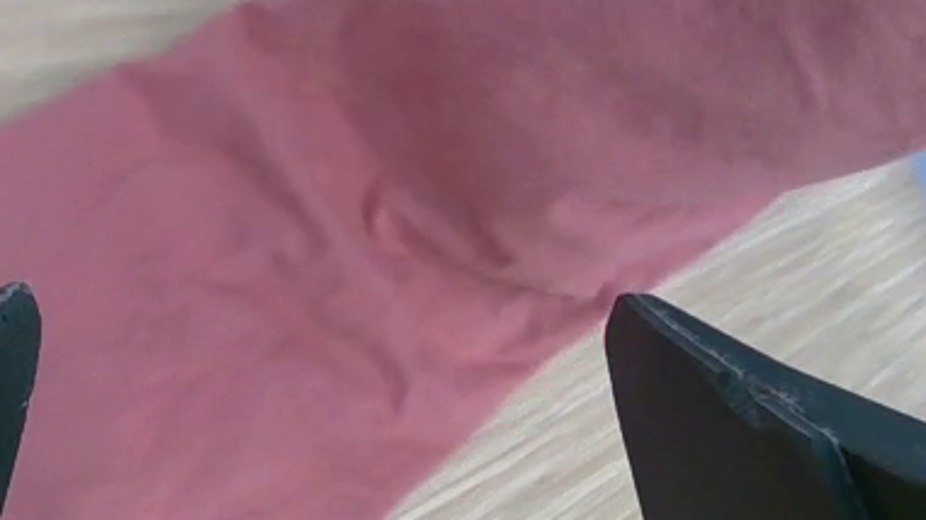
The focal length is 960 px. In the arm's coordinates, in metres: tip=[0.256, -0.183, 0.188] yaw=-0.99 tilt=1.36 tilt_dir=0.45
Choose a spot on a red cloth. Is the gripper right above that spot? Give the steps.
Red cloth: at (305, 232)
Spot straight below the gripper: (22, 474)
Error right in the picture: about 0.092 m
Error up in the picture: about 0.098 m
Picture right, in the arm's axes = (cos(yaw), sin(yaw)) = (cos(-0.99), sin(-0.99)) = (0.549, -0.836)
Picture up, in the arm's axes = (-sin(yaw), cos(yaw)) = (0.836, 0.549)
Move = error right * picture right + error up * picture up = 0.092 * (0.549, -0.836) + 0.098 * (0.836, 0.549) = (0.132, -0.023) m
Target = tip + move = (0.256, -0.183) + (0.132, -0.023) = (0.388, -0.206) m
Distance to move = sqrt(0.132^2 + (-0.023)^2) = 0.134 m
Lined up (within 0.02 m)? 0.134 >= 0.02, so no
